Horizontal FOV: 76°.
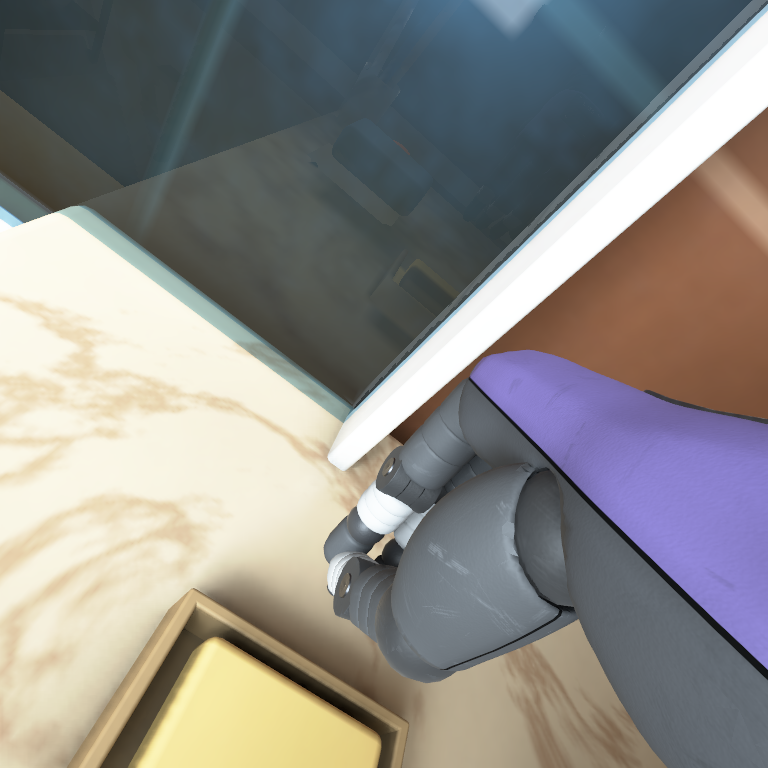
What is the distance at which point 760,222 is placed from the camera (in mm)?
329

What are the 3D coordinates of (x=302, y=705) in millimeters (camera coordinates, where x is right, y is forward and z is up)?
(-38, 230, -150)

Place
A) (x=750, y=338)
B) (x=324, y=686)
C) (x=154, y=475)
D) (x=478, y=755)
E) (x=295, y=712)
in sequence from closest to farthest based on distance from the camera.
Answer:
(x=295, y=712), (x=324, y=686), (x=154, y=475), (x=478, y=755), (x=750, y=338)

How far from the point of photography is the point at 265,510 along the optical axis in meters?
0.329

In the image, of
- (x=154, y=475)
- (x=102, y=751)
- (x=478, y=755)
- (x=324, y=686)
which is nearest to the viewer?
(x=102, y=751)

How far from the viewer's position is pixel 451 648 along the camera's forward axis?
0.092m

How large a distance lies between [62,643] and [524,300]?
0.934ft

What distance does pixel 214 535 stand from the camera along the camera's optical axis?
0.298 meters

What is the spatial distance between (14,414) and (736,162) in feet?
1.504

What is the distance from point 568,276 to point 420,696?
0.904 feet

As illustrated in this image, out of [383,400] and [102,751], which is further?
[383,400]

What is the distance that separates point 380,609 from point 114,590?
0.202 meters

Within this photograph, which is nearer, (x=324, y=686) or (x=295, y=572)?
(x=324, y=686)

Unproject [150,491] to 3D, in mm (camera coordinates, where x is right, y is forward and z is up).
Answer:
(-138, 290, -64)

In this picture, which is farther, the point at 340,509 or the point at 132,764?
the point at 340,509

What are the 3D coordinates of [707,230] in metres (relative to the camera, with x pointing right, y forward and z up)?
(0.223, 0.339, 0.106)

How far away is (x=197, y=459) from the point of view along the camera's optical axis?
0.321 metres

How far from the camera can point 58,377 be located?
29.7cm

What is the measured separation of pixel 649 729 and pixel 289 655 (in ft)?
0.745

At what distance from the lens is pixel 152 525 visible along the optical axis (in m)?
0.280

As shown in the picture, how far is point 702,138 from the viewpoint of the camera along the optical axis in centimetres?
21.3

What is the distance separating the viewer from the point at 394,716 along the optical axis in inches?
10.34

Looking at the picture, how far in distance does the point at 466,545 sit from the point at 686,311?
0.370 m
